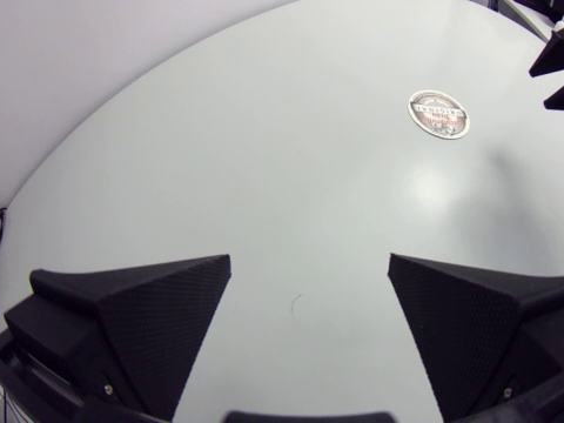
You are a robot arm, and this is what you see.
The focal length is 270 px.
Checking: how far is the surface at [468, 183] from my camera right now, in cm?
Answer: about 27.2 cm
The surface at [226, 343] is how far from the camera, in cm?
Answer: about 24.6 cm
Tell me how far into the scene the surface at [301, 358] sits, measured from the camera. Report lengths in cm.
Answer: about 23.0 cm
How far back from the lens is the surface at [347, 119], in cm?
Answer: about 34.0 cm
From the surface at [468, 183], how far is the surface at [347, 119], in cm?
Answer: about 18.4 cm
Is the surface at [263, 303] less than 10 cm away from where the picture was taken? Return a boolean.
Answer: false
